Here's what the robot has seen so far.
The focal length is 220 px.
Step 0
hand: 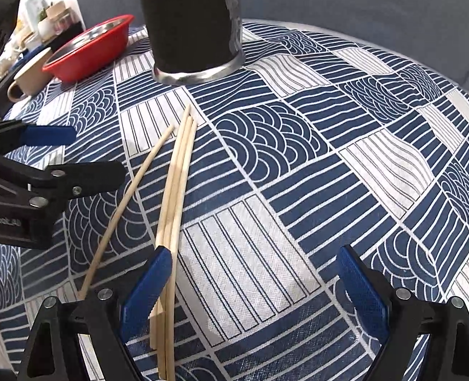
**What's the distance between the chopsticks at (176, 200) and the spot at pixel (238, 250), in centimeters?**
5.2

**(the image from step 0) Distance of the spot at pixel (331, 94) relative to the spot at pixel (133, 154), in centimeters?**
20.0

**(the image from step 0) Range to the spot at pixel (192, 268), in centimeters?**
12.3

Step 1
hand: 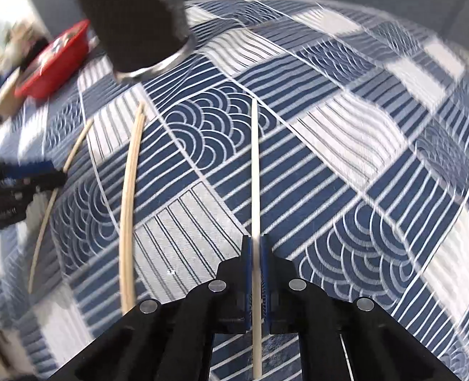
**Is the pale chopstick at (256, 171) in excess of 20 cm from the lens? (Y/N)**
N

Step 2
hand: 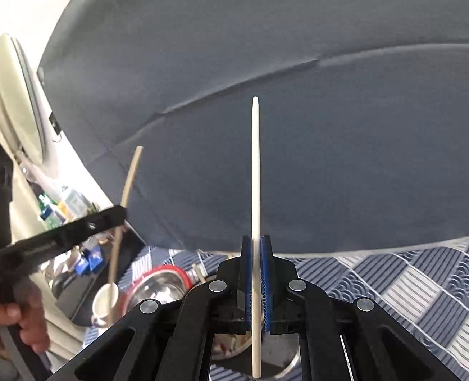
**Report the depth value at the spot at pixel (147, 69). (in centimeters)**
24.6

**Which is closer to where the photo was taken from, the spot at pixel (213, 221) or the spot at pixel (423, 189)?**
spot at pixel (423, 189)

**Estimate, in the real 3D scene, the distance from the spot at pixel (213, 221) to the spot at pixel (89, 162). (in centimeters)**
35.2

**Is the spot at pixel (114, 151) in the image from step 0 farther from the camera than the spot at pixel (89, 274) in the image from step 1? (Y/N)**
Y

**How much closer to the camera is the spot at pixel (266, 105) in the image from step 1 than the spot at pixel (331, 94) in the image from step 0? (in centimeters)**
3.0

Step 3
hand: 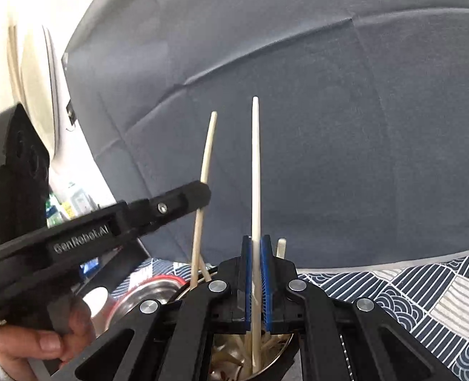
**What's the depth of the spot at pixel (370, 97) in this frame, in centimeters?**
16.7

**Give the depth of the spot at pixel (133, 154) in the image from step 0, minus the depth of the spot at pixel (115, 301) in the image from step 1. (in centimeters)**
4.5

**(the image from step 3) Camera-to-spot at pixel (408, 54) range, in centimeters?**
12.5

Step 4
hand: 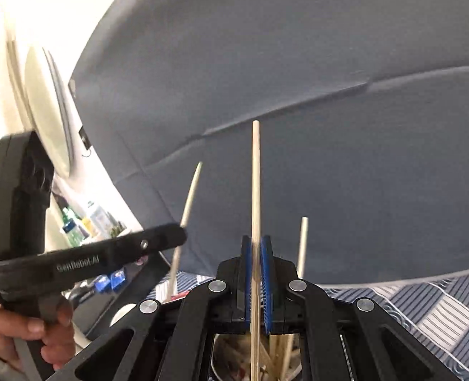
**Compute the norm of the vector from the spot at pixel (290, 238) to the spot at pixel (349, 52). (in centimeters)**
26.2

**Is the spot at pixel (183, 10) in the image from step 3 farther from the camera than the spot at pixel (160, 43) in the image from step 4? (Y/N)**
N

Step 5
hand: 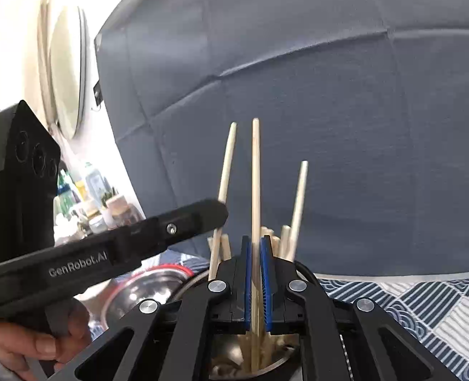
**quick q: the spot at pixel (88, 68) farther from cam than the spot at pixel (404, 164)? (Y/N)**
Y

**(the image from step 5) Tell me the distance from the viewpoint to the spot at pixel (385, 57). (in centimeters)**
14.6

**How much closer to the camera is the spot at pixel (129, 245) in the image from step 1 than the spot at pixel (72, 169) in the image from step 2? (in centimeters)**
40.6

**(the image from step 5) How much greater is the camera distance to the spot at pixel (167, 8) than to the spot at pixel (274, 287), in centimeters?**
17.5

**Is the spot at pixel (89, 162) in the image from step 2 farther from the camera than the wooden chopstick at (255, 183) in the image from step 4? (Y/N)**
Y

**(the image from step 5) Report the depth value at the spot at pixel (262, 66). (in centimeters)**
22.4

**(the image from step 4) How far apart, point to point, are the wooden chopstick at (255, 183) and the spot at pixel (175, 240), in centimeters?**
7.9

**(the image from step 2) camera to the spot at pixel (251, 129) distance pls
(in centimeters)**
25.4

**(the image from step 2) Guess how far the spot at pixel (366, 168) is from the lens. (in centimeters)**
22.8

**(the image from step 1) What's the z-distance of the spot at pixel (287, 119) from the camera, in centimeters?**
16.1

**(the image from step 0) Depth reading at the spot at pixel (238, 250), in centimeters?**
12.7

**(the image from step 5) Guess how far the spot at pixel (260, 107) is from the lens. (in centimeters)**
25.0

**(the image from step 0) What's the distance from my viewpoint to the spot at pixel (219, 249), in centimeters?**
12.8

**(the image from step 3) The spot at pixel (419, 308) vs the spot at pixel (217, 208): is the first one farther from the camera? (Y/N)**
N

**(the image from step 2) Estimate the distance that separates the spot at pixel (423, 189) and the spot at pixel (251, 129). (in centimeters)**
23.8

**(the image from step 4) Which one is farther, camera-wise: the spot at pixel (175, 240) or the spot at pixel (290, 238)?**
spot at pixel (290, 238)

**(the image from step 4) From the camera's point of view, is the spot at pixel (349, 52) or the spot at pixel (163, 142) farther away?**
spot at pixel (163, 142)

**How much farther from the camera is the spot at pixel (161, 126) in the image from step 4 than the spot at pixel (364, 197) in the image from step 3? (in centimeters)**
9.9

